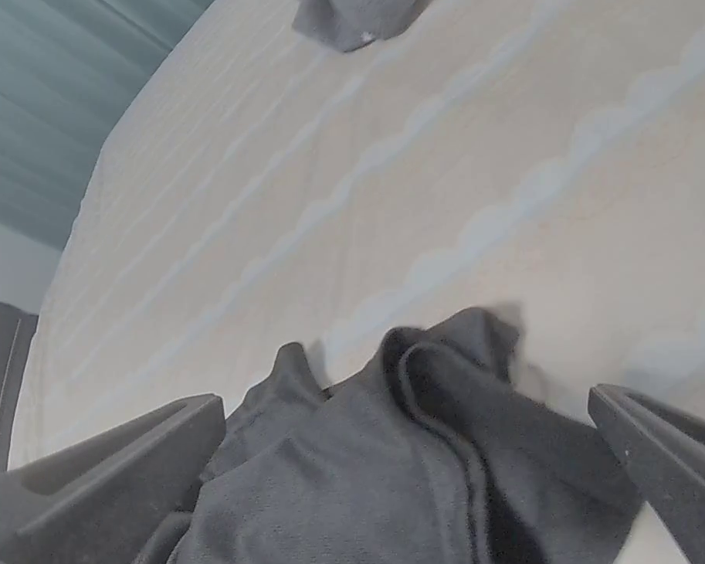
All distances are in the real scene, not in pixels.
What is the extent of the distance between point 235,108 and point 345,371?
328 mm

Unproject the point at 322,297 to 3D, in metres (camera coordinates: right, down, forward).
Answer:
(-0.015, 0.008, 0.201)

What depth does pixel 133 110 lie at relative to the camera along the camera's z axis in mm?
1075

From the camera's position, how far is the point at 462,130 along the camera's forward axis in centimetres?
16.9

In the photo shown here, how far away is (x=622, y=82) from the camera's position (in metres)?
0.12

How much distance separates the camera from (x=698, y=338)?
0.09m

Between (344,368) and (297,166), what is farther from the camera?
(297,166)

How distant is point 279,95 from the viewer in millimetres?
320

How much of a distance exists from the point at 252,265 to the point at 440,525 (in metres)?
0.19

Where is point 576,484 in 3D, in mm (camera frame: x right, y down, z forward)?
(58, 57, 95)

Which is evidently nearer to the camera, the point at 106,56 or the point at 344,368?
the point at 344,368

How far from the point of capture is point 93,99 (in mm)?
1459

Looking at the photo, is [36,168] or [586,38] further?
[36,168]

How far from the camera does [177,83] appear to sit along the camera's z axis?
28.22 inches

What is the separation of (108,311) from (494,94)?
49.0 centimetres

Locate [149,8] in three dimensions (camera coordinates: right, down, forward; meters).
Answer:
(-0.786, -0.959, 1.183)

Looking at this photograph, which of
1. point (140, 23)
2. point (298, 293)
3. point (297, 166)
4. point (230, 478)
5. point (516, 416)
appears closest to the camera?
point (516, 416)

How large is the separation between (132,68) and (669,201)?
5.959 feet

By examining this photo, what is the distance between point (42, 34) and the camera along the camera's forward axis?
1.17 metres

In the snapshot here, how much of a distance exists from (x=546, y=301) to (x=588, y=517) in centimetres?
6.6

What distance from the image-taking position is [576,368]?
11.2cm

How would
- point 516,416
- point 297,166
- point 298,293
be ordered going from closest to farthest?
point 516,416, point 298,293, point 297,166

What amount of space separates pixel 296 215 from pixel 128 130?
3.273 ft
